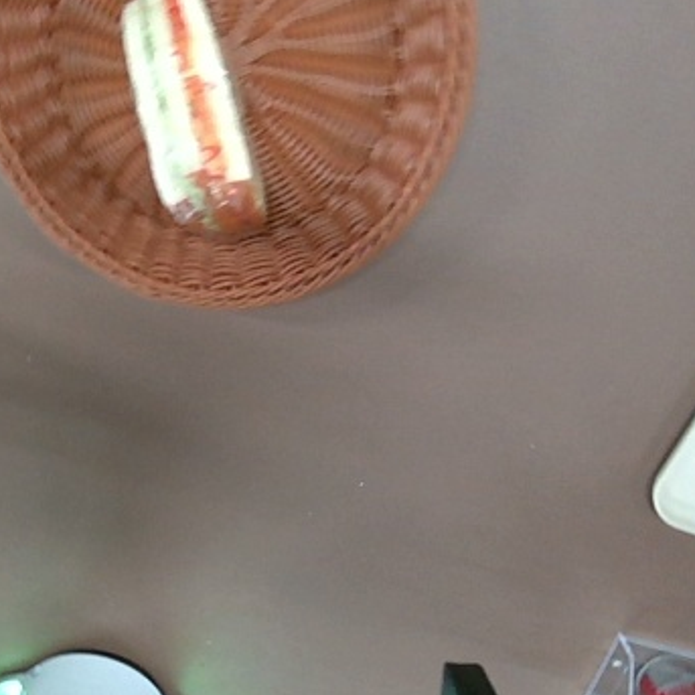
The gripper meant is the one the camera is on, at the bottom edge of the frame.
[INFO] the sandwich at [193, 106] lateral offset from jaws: left by 30mm
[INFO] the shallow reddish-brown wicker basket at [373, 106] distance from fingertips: 426mm
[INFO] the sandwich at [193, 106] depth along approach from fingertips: 294mm
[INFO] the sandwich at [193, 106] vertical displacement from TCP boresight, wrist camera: up by 177mm
